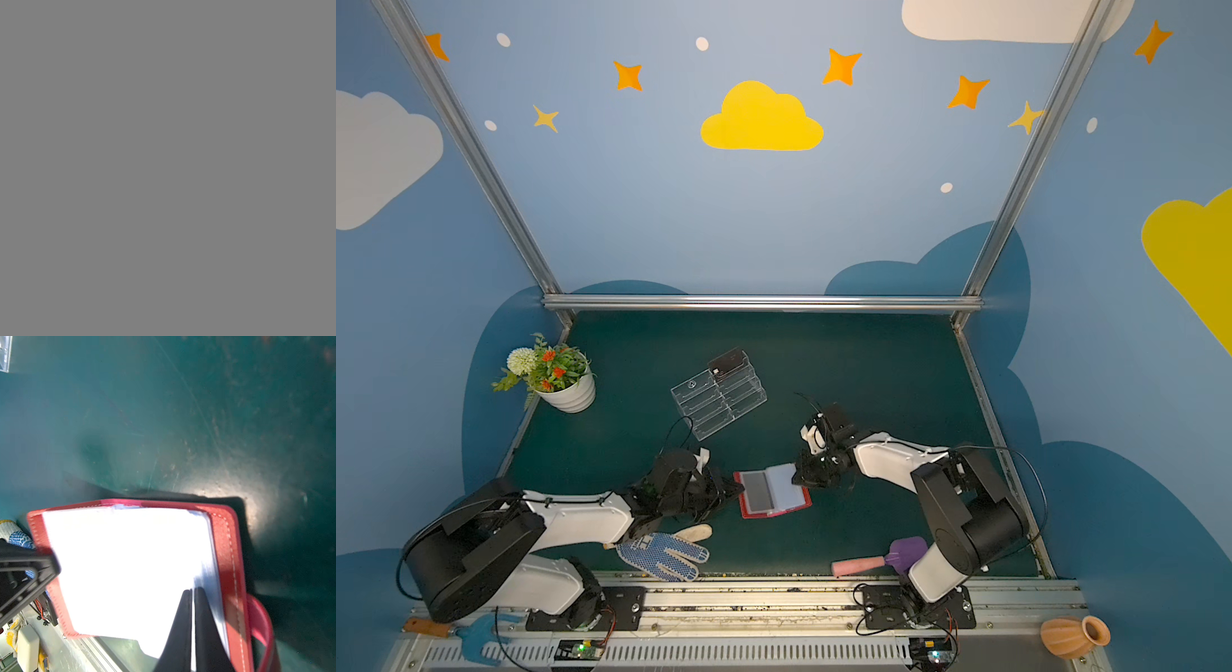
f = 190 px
To bring the tool in line with the pale sleeve at x=124, y=563, nudge it left.
The camera depth at the pale sleeve at x=124, y=563 is 118 mm.
